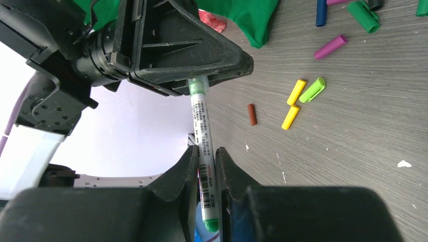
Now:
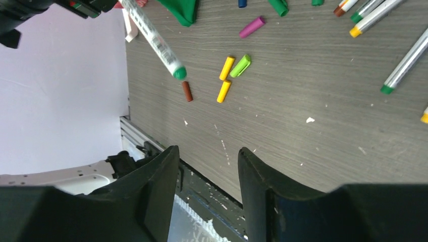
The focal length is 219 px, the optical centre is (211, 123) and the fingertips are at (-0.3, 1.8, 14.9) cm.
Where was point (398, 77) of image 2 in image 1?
out of view
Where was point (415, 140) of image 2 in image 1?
out of view
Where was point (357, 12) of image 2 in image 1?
out of view
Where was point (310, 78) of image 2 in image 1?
[407, 109]
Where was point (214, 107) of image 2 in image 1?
[278, 133]
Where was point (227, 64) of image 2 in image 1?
[297, 87]
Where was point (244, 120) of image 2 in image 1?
[311, 152]
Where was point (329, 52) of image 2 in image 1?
out of view
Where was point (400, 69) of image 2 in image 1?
out of view
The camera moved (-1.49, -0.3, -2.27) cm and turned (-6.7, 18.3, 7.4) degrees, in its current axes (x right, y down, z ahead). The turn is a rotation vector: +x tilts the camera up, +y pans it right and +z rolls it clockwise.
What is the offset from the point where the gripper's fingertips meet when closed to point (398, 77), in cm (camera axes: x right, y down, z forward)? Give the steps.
In image 1: out of view, so can't triangulate
Depth by eye ≈ 19.5 cm
Right of the camera ≈ 16.9 cm
Down from the camera ≈ -4.2 cm
From the fingertips = (right, down, depth) - fingertips = (16.9, -4.2, 19.5) - (-0.3, 1.8, 14.9) = (17.2, -6.0, 4.6) cm
Between the fingers? no
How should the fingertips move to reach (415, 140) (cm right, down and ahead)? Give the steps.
In image 1: out of view, so can't triangulate
Depth by eye ≈ 20.2 cm
Right of the camera ≈ 19.1 cm
Down from the camera ≈ 1.6 cm
From the fingertips = (right, down, depth) - fingertips = (19.1, 1.6, 20.2) - (-0.3, 1.8, 14.9) = (19.4, -0.2, 5.3) cm
Between the fingers? no
